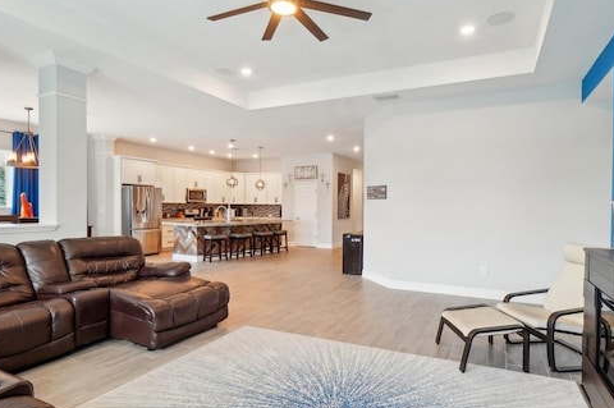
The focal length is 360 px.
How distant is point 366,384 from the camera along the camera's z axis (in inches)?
95.9

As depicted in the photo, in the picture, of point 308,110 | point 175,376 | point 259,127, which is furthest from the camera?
point 259,127

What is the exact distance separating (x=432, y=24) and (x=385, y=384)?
11.4 ft

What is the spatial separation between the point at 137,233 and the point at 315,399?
7819mm

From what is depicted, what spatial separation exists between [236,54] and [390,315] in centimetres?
371

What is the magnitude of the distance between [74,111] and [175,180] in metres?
6.43

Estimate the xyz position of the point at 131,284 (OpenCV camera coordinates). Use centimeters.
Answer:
(-175, 82, 370)

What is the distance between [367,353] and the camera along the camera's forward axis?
295 cm

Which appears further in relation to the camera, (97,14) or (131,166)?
(131,166)

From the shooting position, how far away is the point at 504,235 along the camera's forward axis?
468 centimetres

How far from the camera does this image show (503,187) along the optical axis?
185 inches

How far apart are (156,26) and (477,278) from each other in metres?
5.01

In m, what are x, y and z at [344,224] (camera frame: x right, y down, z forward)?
(1.23, 0.67, 11.32)

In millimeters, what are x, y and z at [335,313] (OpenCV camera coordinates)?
(347, 1289, 4107)

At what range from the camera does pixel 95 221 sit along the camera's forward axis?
9.20 m

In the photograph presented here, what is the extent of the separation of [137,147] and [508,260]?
935 centimetres

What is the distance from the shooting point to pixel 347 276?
6.31 meters

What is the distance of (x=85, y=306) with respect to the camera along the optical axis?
311 centimetres

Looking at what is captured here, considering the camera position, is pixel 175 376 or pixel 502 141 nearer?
pixel 175 376

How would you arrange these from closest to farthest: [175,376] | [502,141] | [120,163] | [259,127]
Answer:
[175,376], [502,141], [259,127], [120,163]

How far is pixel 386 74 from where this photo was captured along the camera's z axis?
4995 millimetres

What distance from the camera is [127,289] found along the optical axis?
343 centimetres

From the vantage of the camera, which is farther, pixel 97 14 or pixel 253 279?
pixel 253 279
